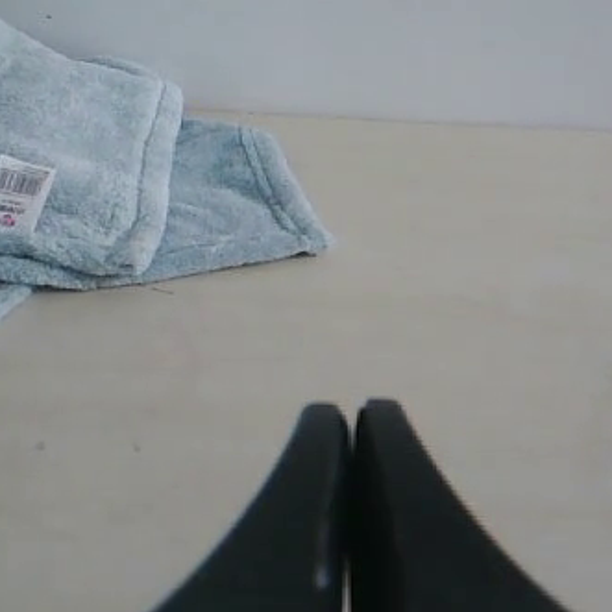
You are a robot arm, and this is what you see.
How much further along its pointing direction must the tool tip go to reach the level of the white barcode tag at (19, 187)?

Estimated 0.359 m.

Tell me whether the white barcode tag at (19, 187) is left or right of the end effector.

Left!

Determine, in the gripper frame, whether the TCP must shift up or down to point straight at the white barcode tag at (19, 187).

It's down in the gripper's frame.

